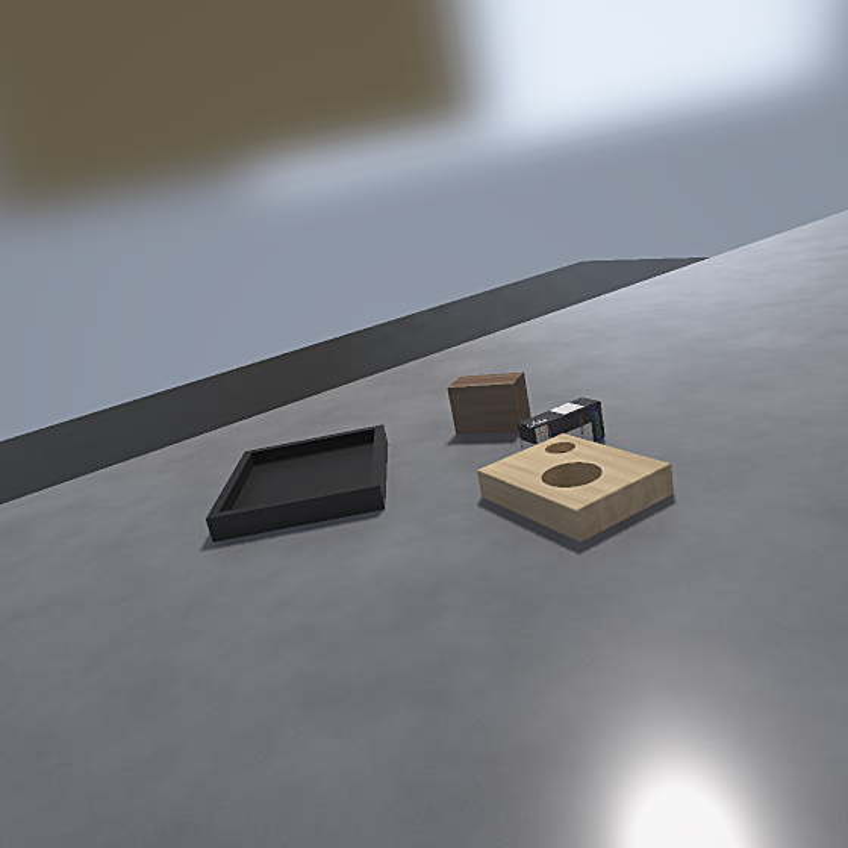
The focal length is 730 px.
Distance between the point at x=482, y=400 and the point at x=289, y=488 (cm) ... 14
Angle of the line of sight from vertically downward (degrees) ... 72
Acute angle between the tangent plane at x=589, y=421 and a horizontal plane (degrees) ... 90
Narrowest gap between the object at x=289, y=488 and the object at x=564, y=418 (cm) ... 9
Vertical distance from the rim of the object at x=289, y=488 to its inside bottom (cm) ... 1
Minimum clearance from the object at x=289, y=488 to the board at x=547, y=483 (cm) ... 6
